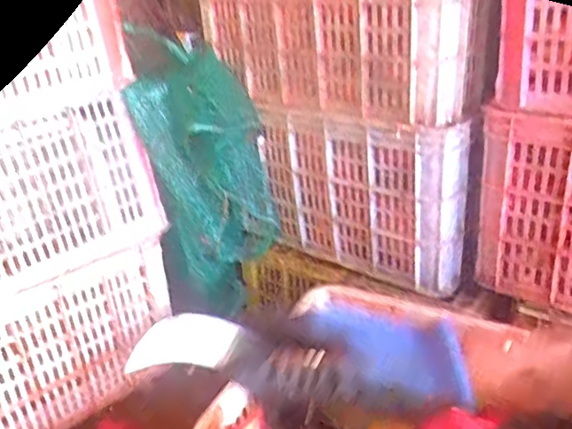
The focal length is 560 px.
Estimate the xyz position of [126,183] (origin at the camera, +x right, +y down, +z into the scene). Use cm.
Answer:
(-29.1, -5.7, 102.8)

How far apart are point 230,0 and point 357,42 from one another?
0.908 feet

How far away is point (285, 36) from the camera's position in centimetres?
92.5

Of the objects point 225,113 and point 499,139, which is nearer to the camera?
point 499,139

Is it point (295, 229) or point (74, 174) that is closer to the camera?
point (74, 174)

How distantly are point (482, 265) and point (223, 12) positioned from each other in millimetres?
649

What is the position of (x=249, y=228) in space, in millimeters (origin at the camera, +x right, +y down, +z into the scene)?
(-75, 28, 1166)

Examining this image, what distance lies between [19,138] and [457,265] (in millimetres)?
720

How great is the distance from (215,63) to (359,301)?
0.508 m

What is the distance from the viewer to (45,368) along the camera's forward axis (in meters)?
0.988

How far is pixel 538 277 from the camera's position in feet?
2.792

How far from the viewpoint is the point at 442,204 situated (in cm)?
88.0

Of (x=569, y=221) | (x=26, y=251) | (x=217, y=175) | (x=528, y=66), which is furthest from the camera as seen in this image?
(x=217, y=175)

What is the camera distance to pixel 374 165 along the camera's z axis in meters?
0.904

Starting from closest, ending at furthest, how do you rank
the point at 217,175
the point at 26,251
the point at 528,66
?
the point at 528,66, the point at 26,251, the point at 217,175

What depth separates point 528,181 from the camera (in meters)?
0.767

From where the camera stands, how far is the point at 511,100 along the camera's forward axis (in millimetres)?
772

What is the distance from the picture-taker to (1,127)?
86.0 centimetres

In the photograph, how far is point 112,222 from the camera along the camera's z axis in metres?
1.016

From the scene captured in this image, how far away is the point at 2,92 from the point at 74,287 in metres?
0.355

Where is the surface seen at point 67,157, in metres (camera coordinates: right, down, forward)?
(-0.362, -0.095, 0.938)

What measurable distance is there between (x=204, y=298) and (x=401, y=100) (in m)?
0.622
